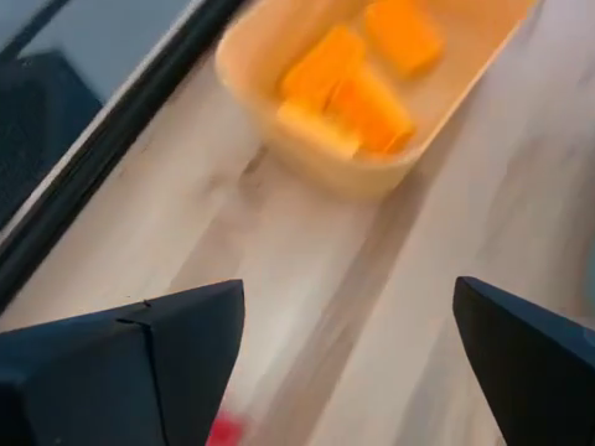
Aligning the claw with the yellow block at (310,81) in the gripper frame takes 13 mm to the left and 56 mm up.
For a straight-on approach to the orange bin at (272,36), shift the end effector 39 mm to the left and 85 mm up.
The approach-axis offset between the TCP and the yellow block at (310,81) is 230 mm.
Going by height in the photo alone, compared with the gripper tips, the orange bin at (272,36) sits higher.
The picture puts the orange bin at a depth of 279 mm.
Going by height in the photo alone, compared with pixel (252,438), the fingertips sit higher.
